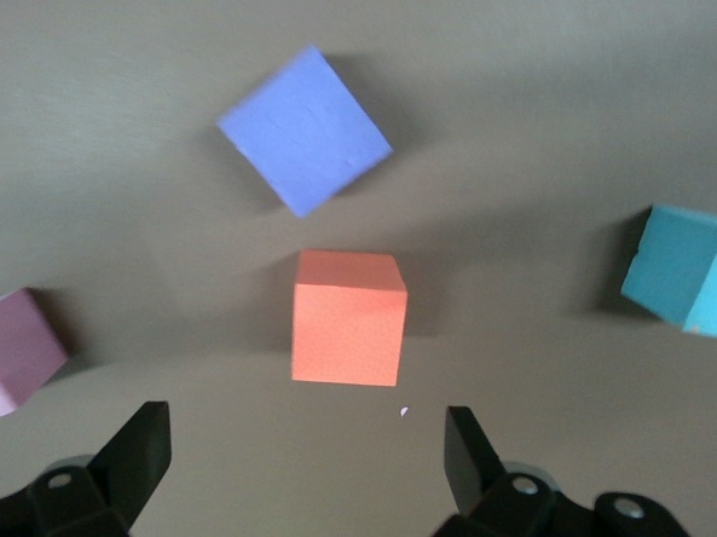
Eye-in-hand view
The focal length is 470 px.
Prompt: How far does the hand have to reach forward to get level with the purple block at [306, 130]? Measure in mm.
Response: 68 millimetres

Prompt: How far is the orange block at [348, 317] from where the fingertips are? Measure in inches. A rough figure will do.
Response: 4 inches

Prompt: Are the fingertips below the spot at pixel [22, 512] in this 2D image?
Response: no

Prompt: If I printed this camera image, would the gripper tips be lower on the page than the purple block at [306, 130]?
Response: yes

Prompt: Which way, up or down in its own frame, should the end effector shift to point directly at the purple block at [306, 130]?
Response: up

